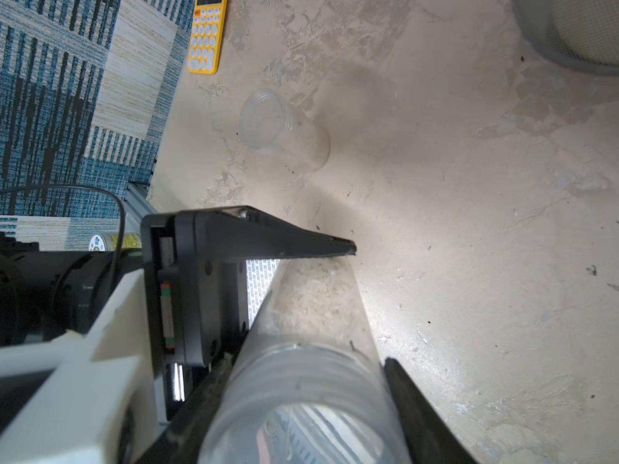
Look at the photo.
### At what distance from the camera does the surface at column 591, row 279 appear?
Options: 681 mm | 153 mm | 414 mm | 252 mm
252 mm

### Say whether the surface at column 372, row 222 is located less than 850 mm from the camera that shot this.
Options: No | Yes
Yes

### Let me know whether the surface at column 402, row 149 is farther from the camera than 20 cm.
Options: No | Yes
Yes

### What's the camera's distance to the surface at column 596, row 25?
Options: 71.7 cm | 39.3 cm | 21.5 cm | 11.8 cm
21.5 cm

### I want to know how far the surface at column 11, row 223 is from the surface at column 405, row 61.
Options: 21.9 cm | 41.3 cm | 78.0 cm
78.0 cm

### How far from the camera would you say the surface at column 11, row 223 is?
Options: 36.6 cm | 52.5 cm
52.5 cm

